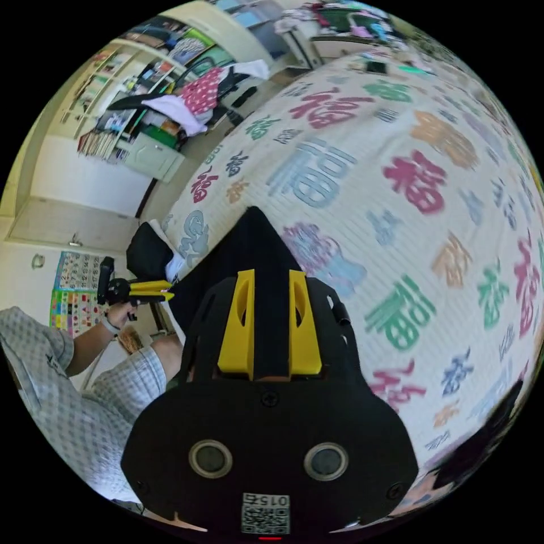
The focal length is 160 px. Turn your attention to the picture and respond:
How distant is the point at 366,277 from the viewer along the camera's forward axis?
0.718ft

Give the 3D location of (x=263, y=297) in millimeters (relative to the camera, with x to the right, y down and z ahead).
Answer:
(-17, 40, 297)

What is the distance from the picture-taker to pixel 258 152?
0.336 metres

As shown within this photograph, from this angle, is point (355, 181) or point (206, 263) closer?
point (355, 181)

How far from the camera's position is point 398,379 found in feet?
0.564

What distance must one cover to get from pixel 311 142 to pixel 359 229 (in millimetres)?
227

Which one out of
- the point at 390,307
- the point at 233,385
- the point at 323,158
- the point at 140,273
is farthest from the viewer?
the point at 140,273

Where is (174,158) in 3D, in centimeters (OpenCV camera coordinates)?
(-116.0, -138.1, 136.9)

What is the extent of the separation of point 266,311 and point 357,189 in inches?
10.79

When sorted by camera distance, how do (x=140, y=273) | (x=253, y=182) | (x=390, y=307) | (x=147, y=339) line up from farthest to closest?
(x=147, y=339), (x=140, y=273), (x=253, y=182), (x=390, y=307)

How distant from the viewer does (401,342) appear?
181mm

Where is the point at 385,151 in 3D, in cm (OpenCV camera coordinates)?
(21.5, -23.6, 20.0)

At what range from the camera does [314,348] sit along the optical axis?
66mm

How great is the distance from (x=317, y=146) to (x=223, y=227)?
0.925 feet

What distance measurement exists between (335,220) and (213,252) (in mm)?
280

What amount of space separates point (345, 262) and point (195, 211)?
1.408 ft

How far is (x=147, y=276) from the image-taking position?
40.0cm

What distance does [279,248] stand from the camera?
0.288m

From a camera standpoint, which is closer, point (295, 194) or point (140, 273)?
point (295, 194)

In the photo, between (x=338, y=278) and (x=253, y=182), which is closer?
(x=338, y=278)

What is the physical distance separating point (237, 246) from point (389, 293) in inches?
11.66

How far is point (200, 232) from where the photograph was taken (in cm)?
40.4

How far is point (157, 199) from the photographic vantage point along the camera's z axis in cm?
167.7
